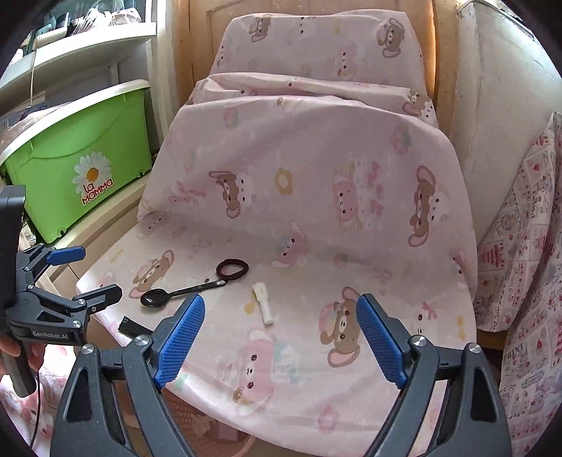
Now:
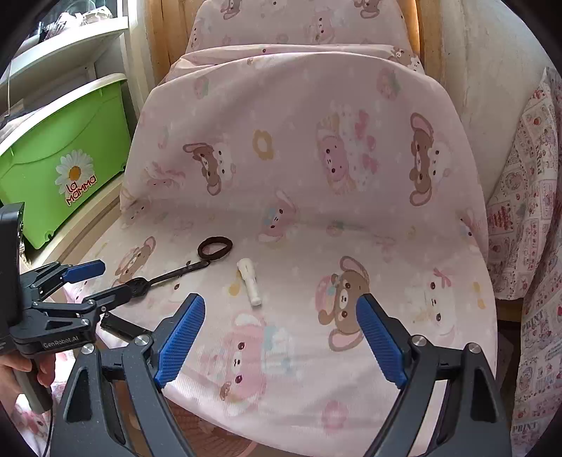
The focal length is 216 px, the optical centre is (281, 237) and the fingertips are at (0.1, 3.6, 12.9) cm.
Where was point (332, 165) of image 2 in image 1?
[343, 207]
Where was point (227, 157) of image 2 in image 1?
[249, 187]
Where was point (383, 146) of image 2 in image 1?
[389, 195]
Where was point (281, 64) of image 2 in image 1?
[308, 112]
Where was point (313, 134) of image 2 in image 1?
[330, 178]
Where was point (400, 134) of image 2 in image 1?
[405, 184]
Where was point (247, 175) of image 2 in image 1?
[266, 206]
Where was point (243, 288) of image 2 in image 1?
[258, 308]
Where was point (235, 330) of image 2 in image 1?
[249, 344]
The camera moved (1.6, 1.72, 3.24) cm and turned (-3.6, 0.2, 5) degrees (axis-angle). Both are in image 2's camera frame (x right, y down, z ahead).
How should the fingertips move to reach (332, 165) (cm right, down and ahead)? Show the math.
Match in image 1: (343, 207)
Lens distortion: too large to triangulate
Estimated depth ≈ 21.0 cm
Right of the camera ≈ 5.3 cm
Down from the camera ≈ -7.4 cm
From the fingertips = (right, down, depth) - fingertips = (5.3, -7.4, 21.0) - (0.1, 3.6, 12.9) = (5.2, -11.0, 8.1) cm
Would the fingertips close on that exact spot? no
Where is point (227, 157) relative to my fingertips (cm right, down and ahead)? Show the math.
Match in image 1: (249, 187)
Lens distortion: too large to triangulate
Estimated depth ≈ 24.9 cm
Right of the camera ≈ -6.6 cm
Down from the camera ≈ -9.9 cm
From the fingertips = (right, down, depth) - fingertips = (-6.6, -9.9, 24.9) - (0.1, 3.6, 12.9) = (-6.7, -13.5, 12.0) cm
Would the fingertips close on that exact spot? no
